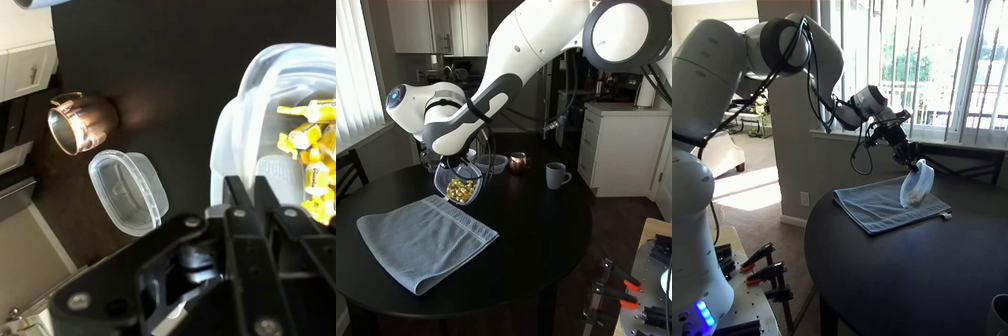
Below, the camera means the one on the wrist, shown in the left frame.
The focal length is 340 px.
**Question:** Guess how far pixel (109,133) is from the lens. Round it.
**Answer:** approximately 65 cm

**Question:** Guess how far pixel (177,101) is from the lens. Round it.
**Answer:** approximately 51 cm

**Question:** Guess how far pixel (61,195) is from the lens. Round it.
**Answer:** approximately 374 cm

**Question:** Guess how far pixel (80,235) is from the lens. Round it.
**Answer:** approximately 390 cm

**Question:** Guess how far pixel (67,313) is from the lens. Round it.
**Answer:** approximately 8 cm

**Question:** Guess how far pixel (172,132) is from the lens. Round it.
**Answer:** approximately 55 cm

